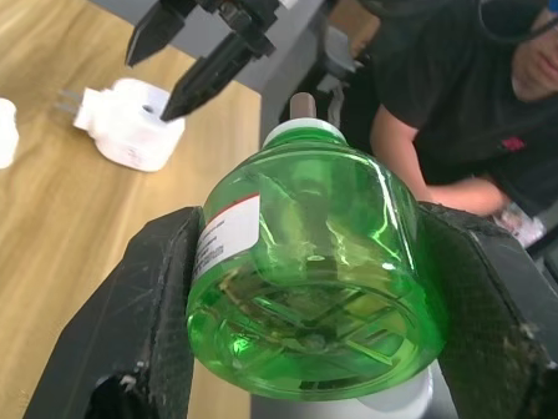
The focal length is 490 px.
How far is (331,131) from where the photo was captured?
4.27 inches

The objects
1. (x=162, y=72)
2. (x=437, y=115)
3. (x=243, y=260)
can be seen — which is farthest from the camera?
(x=437, y=115)

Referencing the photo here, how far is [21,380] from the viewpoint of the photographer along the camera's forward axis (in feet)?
0.75

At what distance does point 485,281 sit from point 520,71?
0.87m

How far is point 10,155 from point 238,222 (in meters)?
0.27

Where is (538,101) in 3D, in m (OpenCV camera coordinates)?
(0.457, -0.189, 0.858)

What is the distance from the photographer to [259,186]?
0.273 feet

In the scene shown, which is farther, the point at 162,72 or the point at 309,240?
the point at 162,72

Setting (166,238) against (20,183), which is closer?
(166,238)

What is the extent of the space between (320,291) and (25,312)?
8.89 inches

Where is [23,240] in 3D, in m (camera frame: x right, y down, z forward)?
(-0.144, 0.017, 0.272)

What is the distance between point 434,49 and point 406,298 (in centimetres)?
90.3

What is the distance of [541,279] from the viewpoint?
0.217 feet

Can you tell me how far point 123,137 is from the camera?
33.8cm

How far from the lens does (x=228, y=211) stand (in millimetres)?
82

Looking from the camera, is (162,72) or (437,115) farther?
(437,115)

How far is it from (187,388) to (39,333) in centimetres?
19.9

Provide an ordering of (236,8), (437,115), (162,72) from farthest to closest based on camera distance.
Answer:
(437,115) → (162,72) → (236,8)

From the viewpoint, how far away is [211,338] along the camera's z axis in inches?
3.22

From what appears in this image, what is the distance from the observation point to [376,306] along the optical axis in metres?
0.07

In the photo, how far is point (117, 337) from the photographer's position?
6.1 centimetres

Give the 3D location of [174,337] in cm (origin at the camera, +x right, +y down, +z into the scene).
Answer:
(-1.5, 1.8, 7.1)
